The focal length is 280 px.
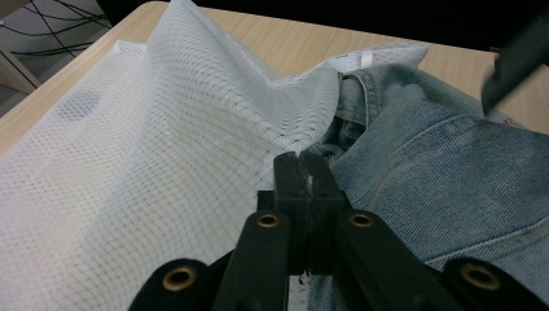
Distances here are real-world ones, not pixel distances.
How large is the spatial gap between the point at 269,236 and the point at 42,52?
220.5 centimetres

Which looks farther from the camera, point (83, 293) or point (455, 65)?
point (455, 65)

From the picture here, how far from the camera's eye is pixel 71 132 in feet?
1.049

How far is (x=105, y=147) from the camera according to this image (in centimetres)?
30.4

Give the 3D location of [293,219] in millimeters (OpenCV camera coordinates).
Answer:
(5, 18, 81)

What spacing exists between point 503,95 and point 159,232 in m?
0.253

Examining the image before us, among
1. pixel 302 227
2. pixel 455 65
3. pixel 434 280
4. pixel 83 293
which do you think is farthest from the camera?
pixel 455 65

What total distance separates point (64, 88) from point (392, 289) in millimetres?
455

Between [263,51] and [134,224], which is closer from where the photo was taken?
[134,224]

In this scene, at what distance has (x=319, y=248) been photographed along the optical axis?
80 millimetres

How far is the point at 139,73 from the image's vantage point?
37.8 centimetres

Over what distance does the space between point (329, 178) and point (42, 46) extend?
2260mm

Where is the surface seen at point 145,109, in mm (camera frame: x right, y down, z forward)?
(-154, -55, 334)

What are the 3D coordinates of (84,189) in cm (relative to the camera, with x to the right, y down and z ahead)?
(-18.6, 3.3, 27.4)

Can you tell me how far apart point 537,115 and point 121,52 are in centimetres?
52.2

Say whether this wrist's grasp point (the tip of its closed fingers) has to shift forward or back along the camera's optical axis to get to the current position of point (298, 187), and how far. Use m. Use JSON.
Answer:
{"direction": "back", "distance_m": 0.026}

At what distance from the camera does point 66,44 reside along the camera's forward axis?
171.2cm

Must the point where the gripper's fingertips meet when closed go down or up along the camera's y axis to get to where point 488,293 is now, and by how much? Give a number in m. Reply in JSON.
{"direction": "down", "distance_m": 0.018}

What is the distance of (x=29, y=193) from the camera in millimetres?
274

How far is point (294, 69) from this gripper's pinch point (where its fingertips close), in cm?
28.1

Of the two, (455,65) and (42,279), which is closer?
(42,279)

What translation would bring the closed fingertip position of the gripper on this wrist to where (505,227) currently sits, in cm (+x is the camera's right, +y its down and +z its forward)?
(8.6, 2.2, 0.2)

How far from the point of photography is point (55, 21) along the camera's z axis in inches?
73.12

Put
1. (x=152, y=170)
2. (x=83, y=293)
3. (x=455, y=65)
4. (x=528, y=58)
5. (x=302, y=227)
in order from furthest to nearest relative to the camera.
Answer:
(x=455, y=65) → (x=152, y=170) → (x=83, y=293) → (x=528, y=58) → (x=302, y=227)

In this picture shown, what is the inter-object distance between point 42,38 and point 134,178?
83.41 inches

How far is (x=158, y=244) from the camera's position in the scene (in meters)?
0.235

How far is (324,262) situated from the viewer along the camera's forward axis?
0.261 ft
